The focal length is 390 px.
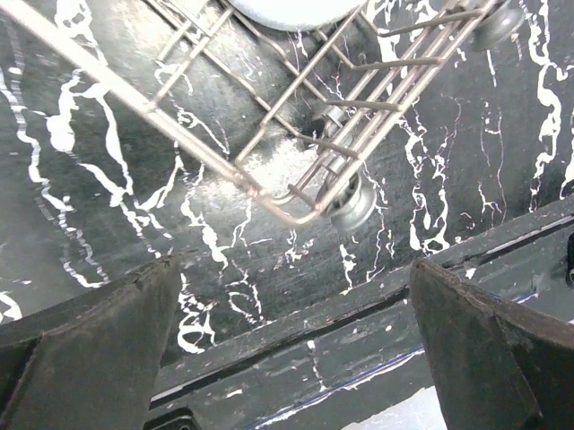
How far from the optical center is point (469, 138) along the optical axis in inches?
12.46

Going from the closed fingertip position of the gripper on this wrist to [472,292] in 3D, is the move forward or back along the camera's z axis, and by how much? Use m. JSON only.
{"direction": "back", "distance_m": 0.047}

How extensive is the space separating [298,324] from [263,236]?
9.2cm

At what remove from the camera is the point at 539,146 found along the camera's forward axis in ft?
1.120

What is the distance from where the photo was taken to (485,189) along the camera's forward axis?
0.339m

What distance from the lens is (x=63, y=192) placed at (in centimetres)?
24.1

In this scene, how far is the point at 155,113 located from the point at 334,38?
14.7 centimetres

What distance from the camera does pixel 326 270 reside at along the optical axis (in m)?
0.317

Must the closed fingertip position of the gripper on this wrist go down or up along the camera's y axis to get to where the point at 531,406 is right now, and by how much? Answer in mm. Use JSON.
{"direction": "down", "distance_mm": 17}

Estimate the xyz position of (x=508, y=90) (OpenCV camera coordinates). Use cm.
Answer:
(18.4, -10.3, 31.3)

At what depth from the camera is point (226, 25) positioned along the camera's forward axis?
0.238 m

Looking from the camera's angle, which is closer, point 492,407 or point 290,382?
point 492,407

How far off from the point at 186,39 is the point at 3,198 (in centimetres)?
14.4

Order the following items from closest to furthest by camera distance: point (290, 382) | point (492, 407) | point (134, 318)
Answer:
1. point (492, 407)
2. point (134, 318)
3. point (290, 382)

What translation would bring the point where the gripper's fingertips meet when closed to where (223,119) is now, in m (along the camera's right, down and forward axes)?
(-0.044, -0.081, 0.106)

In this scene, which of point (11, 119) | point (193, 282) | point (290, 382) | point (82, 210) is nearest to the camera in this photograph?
point (11, 119)

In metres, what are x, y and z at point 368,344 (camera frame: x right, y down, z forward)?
(0.077, 0.122, 0.361)

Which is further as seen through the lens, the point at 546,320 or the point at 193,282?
the point at 193,282

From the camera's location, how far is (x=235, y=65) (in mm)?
247

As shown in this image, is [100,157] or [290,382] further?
[290,382]

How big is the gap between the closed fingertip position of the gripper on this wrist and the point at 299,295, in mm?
174

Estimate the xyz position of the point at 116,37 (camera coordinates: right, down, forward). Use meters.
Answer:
(-0.097, -0.102, 0.224)

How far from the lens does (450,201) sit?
1.088 feet

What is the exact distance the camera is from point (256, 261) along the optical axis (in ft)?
0.970

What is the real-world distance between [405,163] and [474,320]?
0.228 m

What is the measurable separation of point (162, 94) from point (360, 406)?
33.3cm

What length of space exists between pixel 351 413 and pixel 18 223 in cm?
32.7
